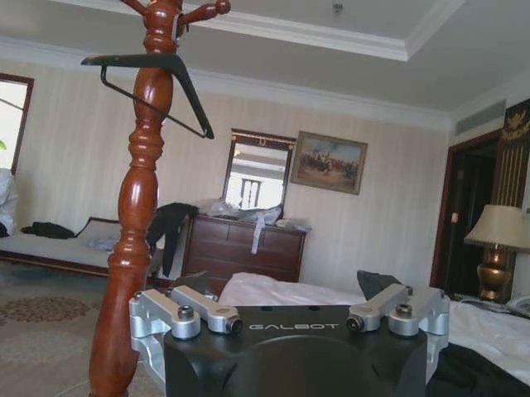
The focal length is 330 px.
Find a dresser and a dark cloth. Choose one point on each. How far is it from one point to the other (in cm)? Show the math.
Dresser: at (218, 243), depth ~ 324.9 cm
Dark cloth: at (45, 229), depth ~ 345.4 cm
Difference across the image ~ 188.8 cm
Depth difference = 345.4 - 324.9 = 20.5 cm
Distance = sqrt(difference across the image**2 + depth difference**2) = sqrt(188.8**2 + 20.5**2) = 189.9 cm
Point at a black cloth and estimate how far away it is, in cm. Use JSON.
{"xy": [168, 219], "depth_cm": 291.5}
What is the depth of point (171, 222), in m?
2.90
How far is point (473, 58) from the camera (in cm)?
265.6
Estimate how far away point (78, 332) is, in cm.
216.0
